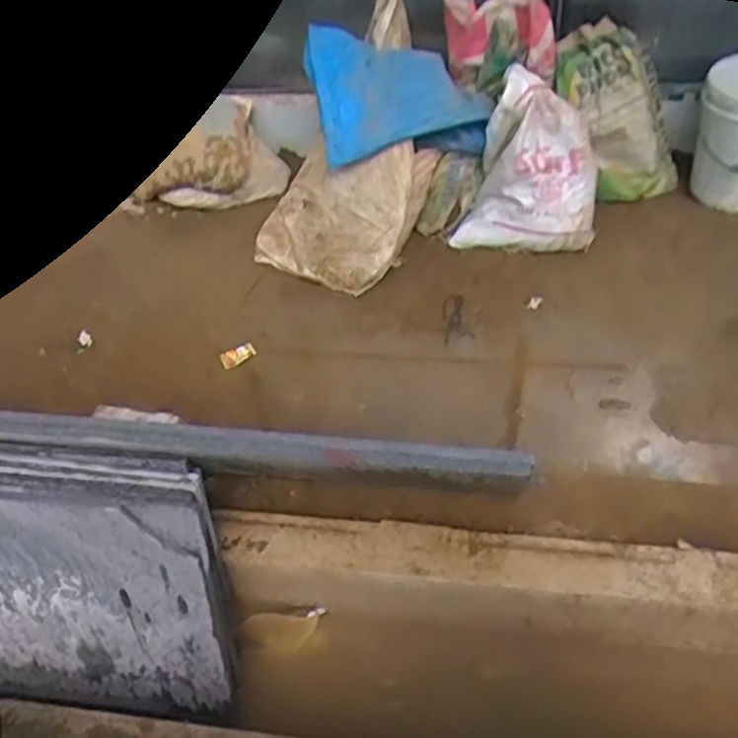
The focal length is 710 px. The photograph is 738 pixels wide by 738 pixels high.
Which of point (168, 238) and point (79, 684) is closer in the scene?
point (79, 684)

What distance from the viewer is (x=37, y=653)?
1.390 m

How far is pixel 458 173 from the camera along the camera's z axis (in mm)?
1904

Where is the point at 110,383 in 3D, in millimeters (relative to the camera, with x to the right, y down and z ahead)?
(-700, 39, 1921)

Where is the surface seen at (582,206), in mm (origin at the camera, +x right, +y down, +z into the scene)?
(537, -408, 1785)

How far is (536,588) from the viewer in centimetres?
132.9

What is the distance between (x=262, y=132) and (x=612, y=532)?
1.739 m

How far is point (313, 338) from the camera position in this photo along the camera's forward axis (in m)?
1.935

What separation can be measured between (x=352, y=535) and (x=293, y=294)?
0.717 metres

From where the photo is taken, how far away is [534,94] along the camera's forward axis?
1626 millimetres

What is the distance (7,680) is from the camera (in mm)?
1437

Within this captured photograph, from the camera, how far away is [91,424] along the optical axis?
1055mm

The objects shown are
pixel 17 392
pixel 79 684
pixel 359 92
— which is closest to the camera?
pixel 79 684

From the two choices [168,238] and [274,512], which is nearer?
[274,512]

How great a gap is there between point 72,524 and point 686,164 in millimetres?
1868

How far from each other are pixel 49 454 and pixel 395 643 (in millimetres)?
779

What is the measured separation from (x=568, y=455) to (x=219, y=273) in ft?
3.676

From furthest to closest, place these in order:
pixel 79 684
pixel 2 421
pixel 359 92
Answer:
pixel 359 92 → pixel 79 684 → pixel 2 421

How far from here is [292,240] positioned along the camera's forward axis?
6.485ft

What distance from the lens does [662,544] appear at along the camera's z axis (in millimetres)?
1410

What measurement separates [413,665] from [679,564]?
0.563 meters

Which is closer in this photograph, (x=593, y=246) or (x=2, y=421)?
(x=2, y=421)

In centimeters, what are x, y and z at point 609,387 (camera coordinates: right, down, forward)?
(54.6, 4.2, 161.6)
